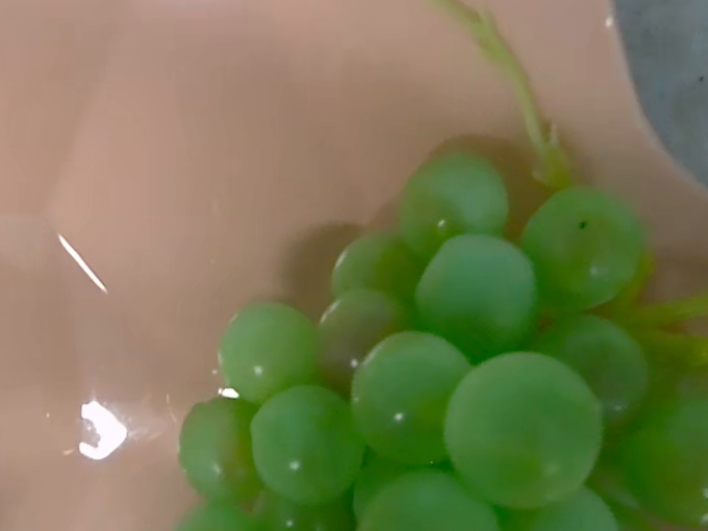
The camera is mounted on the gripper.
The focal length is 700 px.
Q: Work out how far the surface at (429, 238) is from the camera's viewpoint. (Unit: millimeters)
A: 126 millimetres
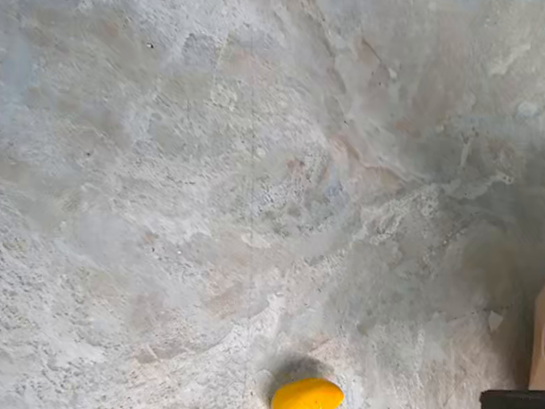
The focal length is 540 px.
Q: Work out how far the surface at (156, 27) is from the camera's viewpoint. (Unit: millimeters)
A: 276 millimetres
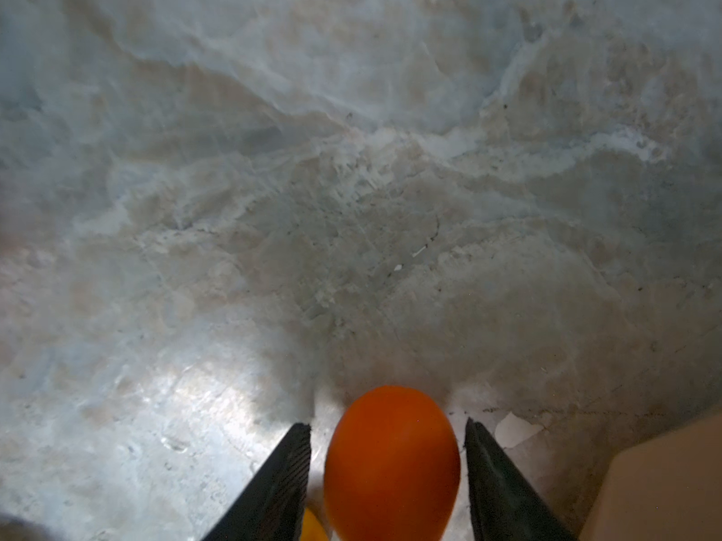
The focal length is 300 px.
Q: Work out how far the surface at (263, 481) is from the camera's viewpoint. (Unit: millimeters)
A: 70 millimetres
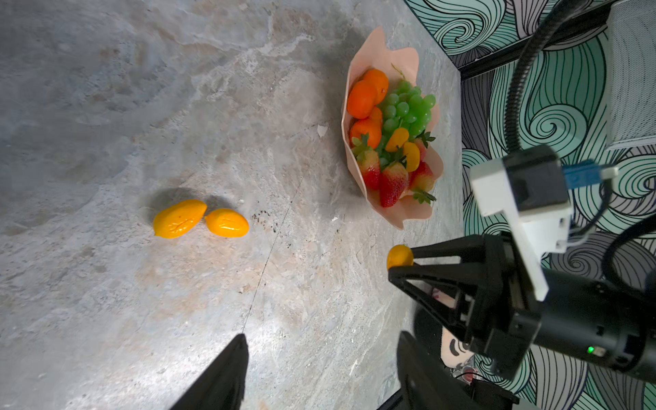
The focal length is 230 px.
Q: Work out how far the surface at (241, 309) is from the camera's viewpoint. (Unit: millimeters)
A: 226 millimetres
